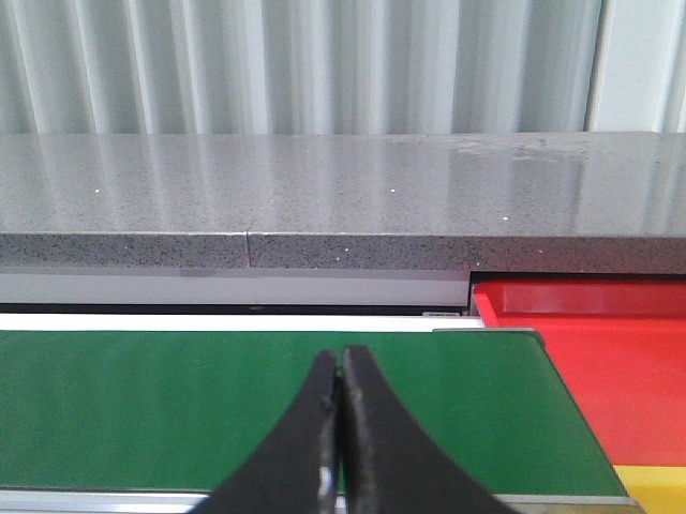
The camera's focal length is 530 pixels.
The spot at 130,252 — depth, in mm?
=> Roughly 541 mm
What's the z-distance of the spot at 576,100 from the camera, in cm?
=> Roughly 95.4 cm
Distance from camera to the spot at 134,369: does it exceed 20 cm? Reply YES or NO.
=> YES
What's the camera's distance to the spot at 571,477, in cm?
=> Roughly 26.0 cm
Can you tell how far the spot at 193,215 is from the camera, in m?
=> Roughly 0.580 m
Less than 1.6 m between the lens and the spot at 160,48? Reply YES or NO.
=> YES
